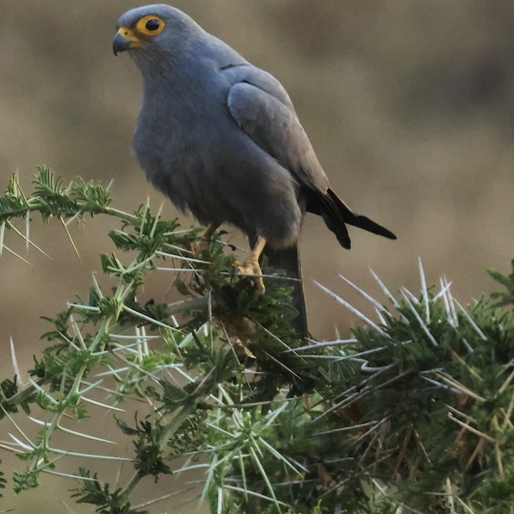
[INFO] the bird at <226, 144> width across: 120 mm
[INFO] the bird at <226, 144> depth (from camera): 1169 mm
